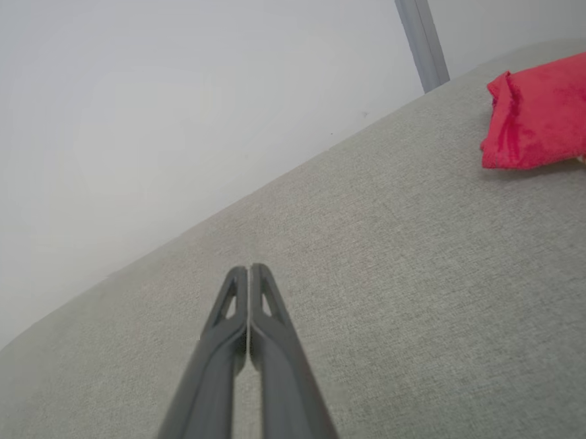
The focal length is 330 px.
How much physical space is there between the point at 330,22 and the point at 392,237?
0.416 meters

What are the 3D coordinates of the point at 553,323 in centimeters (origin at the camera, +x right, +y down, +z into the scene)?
(12.2, 4.9, 16.9)

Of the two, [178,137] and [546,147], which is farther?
[178,137]

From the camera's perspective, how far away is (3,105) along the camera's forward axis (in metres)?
0.469

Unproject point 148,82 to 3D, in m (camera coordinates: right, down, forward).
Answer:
(-0.238, -0.230, 0.511)

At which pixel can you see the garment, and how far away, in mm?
(579, 107), 217 mm

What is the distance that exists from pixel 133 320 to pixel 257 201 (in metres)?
0.200

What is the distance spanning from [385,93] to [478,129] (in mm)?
308

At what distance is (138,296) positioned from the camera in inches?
14.61

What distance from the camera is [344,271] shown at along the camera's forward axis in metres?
0.250

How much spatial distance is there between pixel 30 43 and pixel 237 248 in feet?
1.564

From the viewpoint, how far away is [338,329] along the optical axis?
8.52 inches

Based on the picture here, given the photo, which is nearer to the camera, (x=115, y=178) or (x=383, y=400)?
(x=383, y=400)

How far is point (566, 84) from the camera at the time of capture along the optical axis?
0.233 m

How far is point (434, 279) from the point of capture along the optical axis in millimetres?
214

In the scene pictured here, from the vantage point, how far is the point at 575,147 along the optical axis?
0.210 metres

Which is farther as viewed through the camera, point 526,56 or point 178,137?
point 178,137

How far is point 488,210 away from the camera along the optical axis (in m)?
0.234
